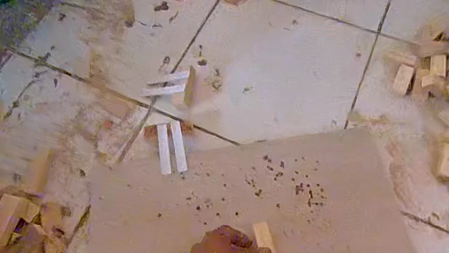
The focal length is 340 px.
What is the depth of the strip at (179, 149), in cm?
51.0
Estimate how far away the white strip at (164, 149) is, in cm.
51.3
